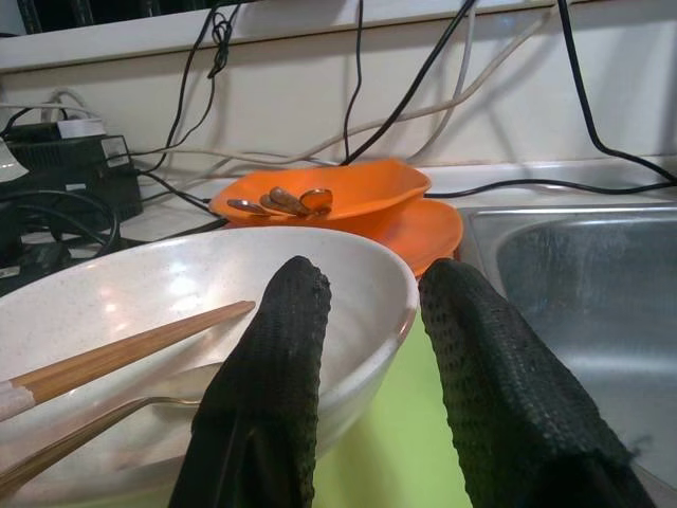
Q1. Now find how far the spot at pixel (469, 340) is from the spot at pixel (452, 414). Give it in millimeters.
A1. 19 mm

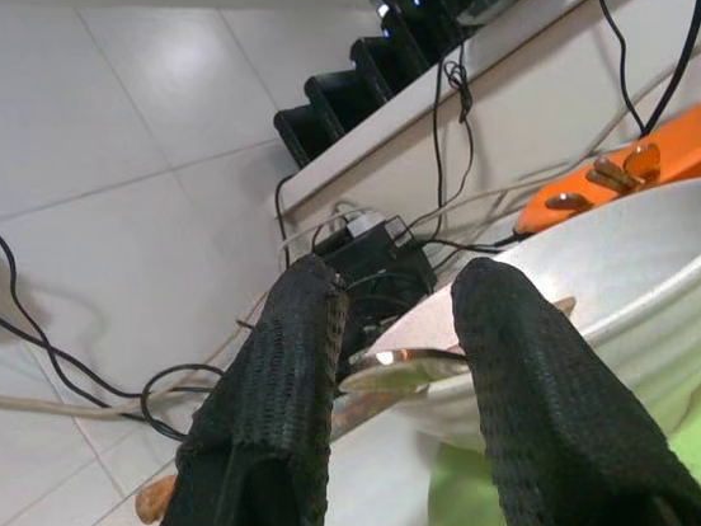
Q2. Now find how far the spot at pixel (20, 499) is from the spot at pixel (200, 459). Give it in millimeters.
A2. 580 mm

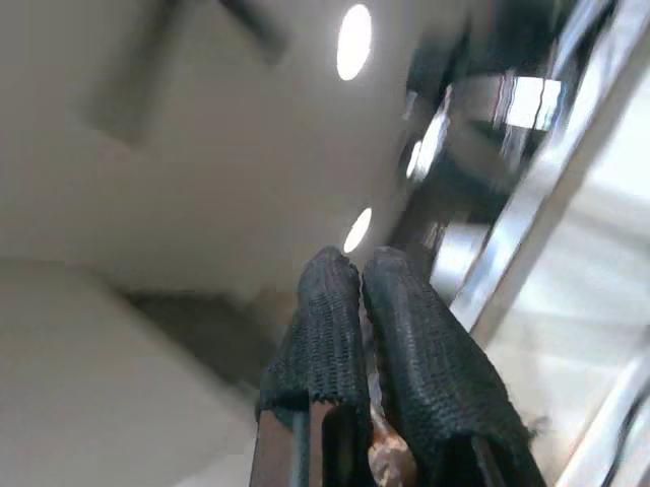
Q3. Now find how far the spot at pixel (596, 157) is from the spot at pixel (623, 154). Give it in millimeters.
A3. 29 mm

